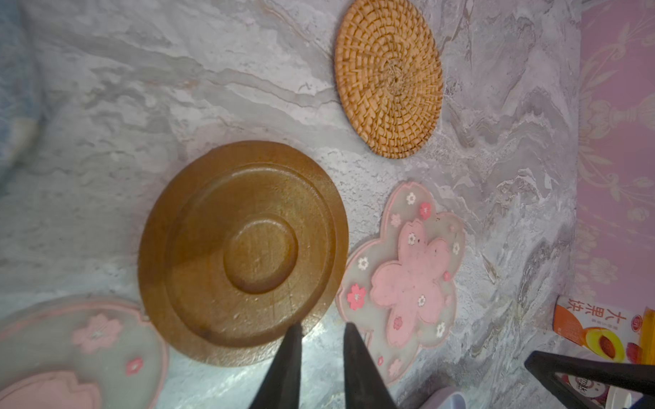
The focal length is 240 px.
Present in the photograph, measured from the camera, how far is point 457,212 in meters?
0.241

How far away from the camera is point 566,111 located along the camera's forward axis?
15.11 inches

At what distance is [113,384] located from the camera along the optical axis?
10.6cm

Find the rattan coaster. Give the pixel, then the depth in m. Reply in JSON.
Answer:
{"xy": [389, 72], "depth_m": 0.170}

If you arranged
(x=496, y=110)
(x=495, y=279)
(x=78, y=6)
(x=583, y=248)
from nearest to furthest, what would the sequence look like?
(x=78, y=6) → (x=496, y=110) → (x=495, y=279) → (x=583, y=248)

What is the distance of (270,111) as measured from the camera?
0.133 meters

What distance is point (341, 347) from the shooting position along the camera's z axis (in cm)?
17.6

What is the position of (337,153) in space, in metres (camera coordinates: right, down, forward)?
(0.006, -0.031, 0.159)

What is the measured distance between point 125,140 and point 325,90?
0.107 meters

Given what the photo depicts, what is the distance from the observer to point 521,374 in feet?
1.209

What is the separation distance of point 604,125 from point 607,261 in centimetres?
24.6

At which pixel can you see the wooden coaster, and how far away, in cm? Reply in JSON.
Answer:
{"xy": [242, 251], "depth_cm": 12.3}

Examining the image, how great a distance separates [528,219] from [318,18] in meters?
0.365

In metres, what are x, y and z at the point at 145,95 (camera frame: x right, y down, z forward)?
(-0.080, -0.044, 0.102)

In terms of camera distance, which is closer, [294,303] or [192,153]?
[192,153]

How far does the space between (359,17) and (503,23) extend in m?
0.213

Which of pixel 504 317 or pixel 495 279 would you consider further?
pixel 504 317

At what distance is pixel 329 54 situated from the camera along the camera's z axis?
150 mm

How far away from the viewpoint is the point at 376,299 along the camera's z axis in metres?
0.188
